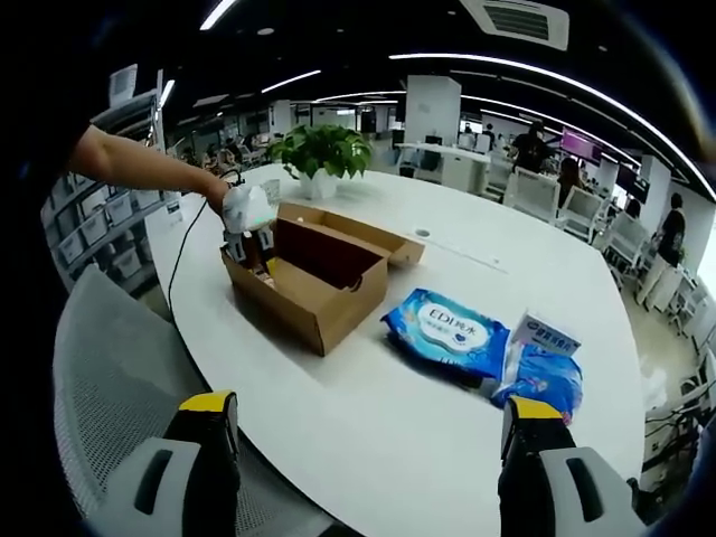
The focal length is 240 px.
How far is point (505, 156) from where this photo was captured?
2225 millimetres

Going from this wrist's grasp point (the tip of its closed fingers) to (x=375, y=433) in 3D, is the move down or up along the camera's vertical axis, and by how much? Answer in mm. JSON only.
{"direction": "down", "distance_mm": 115}

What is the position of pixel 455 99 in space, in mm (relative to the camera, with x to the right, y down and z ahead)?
(2044, -4432, 3965)

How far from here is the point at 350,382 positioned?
0.294 m

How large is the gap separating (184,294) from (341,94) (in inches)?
262.33

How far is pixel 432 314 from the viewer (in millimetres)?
344

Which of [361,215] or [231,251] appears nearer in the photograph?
[231,251]

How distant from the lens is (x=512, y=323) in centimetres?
37.4

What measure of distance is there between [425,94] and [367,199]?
18.006 ft

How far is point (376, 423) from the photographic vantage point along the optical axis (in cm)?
24.9

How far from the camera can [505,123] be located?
14.152ft

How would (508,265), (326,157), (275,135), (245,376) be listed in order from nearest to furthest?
(245,376), (508,265), (326,157), (275,135)

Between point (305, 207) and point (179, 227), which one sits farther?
point (179, 227)

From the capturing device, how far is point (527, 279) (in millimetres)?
483

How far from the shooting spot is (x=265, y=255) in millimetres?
413

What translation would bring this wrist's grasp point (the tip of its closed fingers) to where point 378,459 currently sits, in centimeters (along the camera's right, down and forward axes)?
(0.0, 13.6, 8.6)

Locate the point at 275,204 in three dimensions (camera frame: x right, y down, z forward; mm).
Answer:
(-356, -320, 819)

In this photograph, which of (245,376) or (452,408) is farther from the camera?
(245,376)

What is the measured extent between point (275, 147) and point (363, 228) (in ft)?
1.630

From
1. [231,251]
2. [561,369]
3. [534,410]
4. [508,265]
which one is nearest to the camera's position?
[534,410]

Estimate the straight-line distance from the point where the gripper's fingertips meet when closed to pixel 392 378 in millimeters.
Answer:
185

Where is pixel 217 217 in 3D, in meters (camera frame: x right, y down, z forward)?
(-0.591, -0.274, 0.761)

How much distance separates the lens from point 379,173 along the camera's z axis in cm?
121.3

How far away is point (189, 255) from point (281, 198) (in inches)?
18.00

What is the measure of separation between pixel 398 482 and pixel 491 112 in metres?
7.076

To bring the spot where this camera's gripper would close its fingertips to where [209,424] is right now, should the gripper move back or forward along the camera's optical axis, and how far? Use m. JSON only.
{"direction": "back", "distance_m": 0.062}

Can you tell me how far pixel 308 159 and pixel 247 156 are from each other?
19.394 feet
